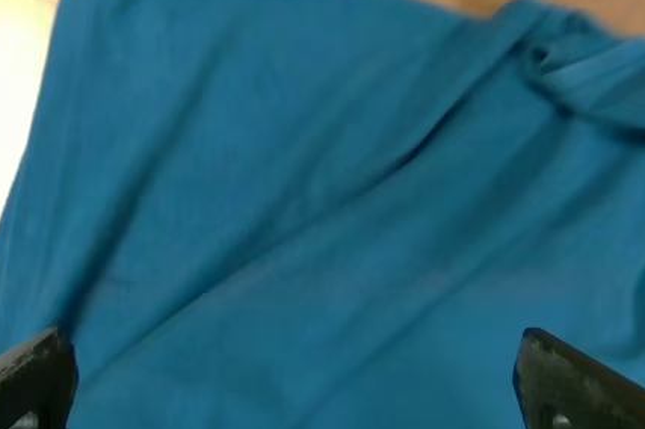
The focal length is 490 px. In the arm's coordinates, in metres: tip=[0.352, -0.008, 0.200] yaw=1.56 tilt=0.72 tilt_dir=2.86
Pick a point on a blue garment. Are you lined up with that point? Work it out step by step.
Blue garment: pixel (354, 179)
Where the gripper would land, going straight down: (220, 315)
Gap right in the image ≈ 0.085 m
Gap up in the image ≈ 0.087 m
Image right, in the arm's axes = (cos(yaw), sin(yaw)) = (cos(1.56), sin(1.56)) = (0.011, 1.000)
Image up, in the arm's axes = (-sin(yaw), cos(yaw)) = (-1.000, 0.011)
Move = gap right * image right + gap up * image up = 0.085 * (0.011, 1.000) + 0.087 * (-1.000, 0.011) = (-0.086, 0.086) m
Goal = tip + move = (0.352, -0.008) + (-0.086, 0.086) = (0.266, 0.078) m
Length of the move = sqrt((-0.086)^2 + 0.086^2) = 0.122 m
Lined up (within 0.02 m)? 0.122 >= 0.02, so no
